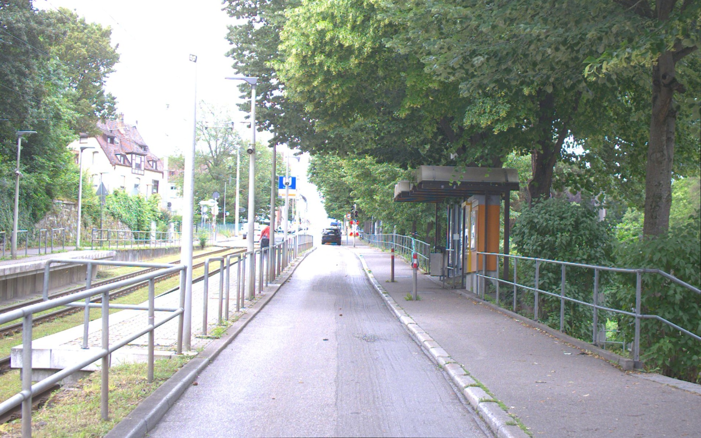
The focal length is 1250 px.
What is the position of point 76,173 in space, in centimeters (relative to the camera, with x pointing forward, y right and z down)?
(5752, -1251, -189)

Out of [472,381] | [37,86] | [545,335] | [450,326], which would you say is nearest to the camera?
[472,381]

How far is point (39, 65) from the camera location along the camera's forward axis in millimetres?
45052

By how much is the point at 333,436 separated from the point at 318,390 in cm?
228

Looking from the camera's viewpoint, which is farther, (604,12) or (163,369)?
(604,12)

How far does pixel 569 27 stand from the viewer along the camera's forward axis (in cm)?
1425

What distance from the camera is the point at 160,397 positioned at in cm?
1006

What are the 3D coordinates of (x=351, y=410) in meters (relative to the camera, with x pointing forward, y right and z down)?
(9.78, 0.03, 1.52)

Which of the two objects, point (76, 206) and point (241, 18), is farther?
point (76, 206)

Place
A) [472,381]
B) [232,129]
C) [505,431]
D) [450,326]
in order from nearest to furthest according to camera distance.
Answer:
[505,431] → [472,381] → [450,326] → [232,129]

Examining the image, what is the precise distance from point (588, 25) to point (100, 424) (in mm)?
7244

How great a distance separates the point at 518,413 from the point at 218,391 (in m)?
2.94

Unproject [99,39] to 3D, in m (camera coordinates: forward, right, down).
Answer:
(79.78, -15.85, -11.12)

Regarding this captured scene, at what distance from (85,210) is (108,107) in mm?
18323

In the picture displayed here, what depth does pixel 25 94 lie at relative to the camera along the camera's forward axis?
44.7 metres

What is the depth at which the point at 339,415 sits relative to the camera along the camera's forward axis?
374 inches

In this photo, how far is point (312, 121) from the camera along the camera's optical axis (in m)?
30.3

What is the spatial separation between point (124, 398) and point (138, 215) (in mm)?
67605

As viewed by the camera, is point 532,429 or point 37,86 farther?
point 37,86

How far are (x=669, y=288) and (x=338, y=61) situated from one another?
11.1 meters

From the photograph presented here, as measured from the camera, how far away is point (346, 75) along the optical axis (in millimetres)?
22628

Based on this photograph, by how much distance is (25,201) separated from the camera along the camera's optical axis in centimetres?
4941

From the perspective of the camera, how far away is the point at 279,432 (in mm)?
8727
